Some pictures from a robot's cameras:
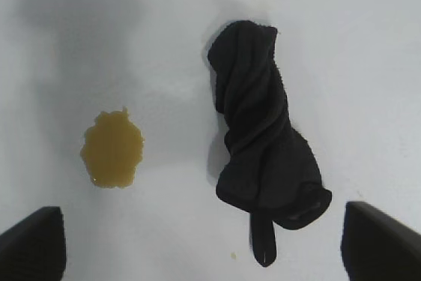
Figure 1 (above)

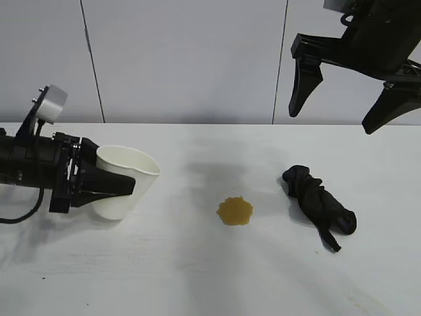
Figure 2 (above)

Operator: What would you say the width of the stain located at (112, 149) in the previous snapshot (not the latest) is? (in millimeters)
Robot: 49 mm.
